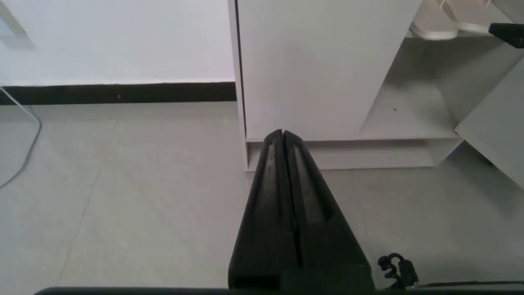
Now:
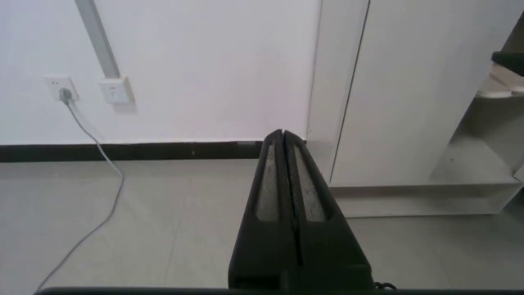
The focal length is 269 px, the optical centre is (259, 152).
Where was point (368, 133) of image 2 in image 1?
[274, 82]
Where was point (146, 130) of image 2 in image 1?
[54, 71]
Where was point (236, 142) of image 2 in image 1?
[165, 85]
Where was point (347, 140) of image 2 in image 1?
[250, 91]
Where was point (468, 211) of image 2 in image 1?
[408, 163]
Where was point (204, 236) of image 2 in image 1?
[120, 189]
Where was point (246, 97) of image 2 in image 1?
[162, 31]
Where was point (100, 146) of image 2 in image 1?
[4, 89]
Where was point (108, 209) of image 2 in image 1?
[20, 160]
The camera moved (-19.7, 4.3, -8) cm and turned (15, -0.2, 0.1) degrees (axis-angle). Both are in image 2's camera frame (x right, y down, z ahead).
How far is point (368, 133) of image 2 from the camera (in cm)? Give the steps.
In image 1: (274, 82)
Lens distortion: small
Corrected for the turn = (274, 82) rotated by (-15, 0.2, -0.1) degrees = (274, 154)
Parallax in x = 274 − 368 = -94 px
Pixels from centre = 274 − 259 = 15 px
Depth = (focal length × move right − pixels from centre × move ahead) / parallax = (269 × (-19.7) − 15 × (-8)) / (-94) = (-5299.3 − (-120)) / (-94) = -5179.3 / (-94) = 55.1 cm
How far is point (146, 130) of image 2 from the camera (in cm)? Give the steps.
In image 1: (54, 71)
Lens distortion: small
Corrected for the turn = (54, 71) rotated by (-15, 0.2, -0.1) degrees = (64, 144)
Parallax in x = 64 − 146 = -82 px
Pixels from centre = 64 − 259 = -195 px
Depth = (focal length × move right − pixels from centre × move ahead) / parallax = (269 × (-19.7) − (-195) × (-8)) / (-82) = (-5299.3 − 1560) / (-82) = -6859.3 / (-82) = 83.7 cm
